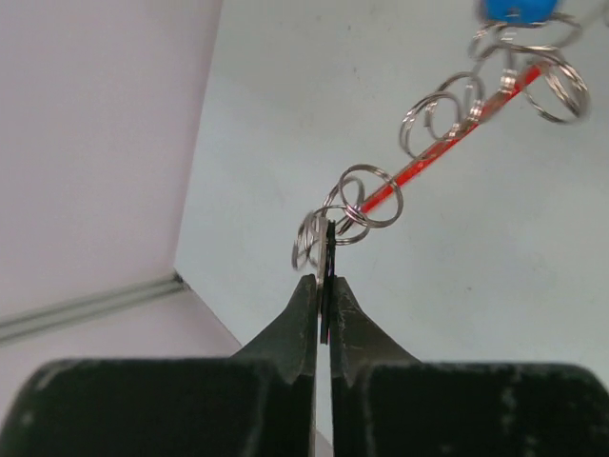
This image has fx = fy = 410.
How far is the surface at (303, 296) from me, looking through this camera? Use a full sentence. The z-distance from the camera to the surface at (303, 296) is 4 in.
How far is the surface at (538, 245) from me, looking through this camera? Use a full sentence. The z-distance from the camera to the surface at (538, 245) is 14 in.
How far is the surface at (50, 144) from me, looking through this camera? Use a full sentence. The z-distance from the camera to the surface at (50, 144) is 22 in.
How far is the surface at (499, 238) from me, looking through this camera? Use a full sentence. The z-distance from the camera to the surface at (499, 238) is 15 in.
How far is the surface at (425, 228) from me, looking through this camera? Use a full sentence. The z-distance from the camera to the surface at (425, 228) is 17 in.
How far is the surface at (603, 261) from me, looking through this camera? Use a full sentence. The z-distance from the camera to the surface at (603, 261) is 13 in.
